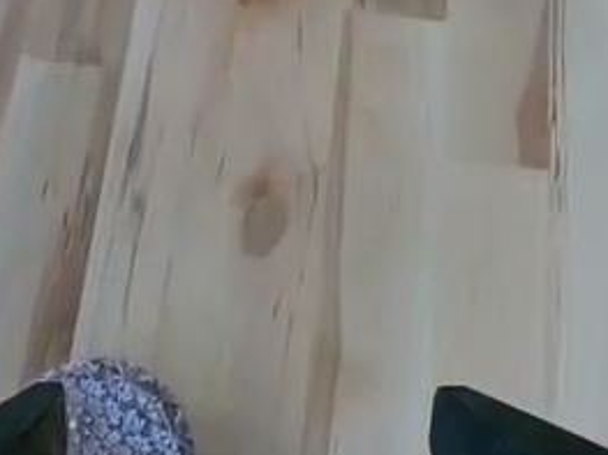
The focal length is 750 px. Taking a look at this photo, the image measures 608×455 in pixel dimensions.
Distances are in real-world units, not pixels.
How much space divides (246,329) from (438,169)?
0.338 ft

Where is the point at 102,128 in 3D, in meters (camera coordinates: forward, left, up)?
(0.301, 0.082, 0.040)

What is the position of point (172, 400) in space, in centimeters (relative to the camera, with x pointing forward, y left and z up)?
(22.8, 4.1, -5.4)

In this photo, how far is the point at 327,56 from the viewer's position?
0.329 metres

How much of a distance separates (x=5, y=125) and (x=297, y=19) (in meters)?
0.131

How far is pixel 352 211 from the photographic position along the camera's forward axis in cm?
30.4

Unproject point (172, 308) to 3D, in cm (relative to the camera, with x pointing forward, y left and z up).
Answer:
(27.8, 5.0, -3.1)

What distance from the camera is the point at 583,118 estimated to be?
1.102 ft

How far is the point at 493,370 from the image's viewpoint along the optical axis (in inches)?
11.37

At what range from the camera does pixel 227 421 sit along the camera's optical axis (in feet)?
0.870

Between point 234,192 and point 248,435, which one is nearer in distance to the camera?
point 248,435

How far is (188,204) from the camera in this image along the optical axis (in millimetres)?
294

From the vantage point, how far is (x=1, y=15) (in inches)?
12.31

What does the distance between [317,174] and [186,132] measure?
56mm

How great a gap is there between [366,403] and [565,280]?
0.093 meters

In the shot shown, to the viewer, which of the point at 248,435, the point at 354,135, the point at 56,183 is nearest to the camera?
the point at 248,435

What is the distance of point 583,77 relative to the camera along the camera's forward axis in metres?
0.344

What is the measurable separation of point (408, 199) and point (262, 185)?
0.190 ft

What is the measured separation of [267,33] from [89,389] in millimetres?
176

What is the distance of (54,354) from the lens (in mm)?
263

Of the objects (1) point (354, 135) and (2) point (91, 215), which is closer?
(2) point (91, 215)

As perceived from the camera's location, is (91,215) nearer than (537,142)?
Yes

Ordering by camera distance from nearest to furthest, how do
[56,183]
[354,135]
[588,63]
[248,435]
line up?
[248,435]
[56,183]
[354,135]
[588,63]
